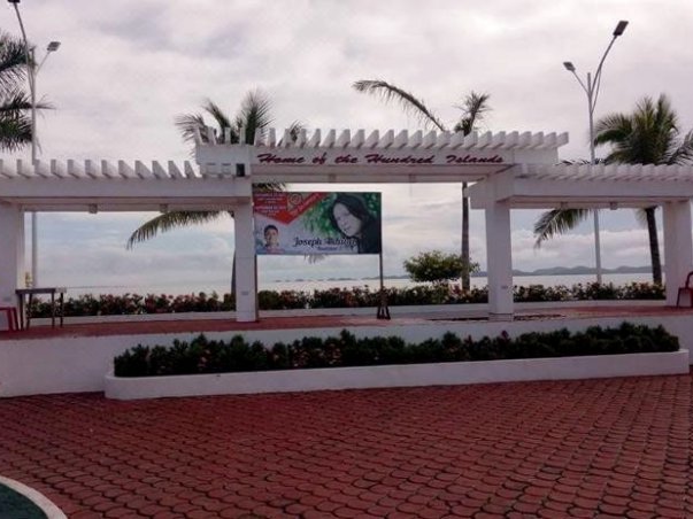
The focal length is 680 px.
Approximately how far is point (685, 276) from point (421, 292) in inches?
267

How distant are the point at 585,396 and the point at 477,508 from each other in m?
5.14

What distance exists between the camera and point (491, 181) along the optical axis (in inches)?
609

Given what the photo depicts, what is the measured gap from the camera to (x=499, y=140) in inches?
553

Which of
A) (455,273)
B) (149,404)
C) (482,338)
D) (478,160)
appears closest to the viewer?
(149,404)

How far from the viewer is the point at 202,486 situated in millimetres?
5767

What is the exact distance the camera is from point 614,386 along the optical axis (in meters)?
10.5

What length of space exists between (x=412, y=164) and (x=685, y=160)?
41.3 ft

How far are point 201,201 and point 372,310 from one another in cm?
600

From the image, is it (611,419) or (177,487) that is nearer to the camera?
(177,487)

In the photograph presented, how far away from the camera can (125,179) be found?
13707 millimetres

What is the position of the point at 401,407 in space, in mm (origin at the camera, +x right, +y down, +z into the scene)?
(740, 1978, 9106)

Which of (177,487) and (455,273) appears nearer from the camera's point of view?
(177,487)

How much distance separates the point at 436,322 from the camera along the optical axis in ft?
42.7

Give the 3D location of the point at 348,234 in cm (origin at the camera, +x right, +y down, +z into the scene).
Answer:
(5, -54, 1485)

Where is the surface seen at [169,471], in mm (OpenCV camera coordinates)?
(-1627, 1950, 6261)

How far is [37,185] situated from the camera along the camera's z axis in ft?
43.6

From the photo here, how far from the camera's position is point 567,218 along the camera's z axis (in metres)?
23.8

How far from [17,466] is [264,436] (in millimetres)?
2462

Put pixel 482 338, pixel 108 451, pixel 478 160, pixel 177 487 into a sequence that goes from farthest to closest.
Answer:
pixel 478 160 > pixel 482 338 > pixel 108 451 > pixel 177 487

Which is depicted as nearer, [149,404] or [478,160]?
[149,404]

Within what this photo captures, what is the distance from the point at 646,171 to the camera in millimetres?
15245

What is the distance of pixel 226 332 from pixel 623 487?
7.47m
